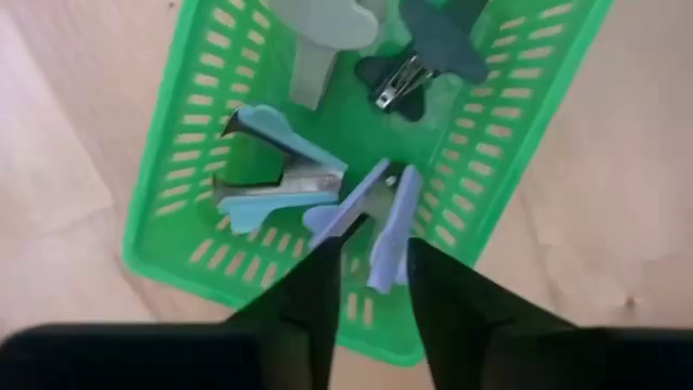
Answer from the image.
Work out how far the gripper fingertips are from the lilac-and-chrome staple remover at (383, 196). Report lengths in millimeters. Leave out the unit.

42

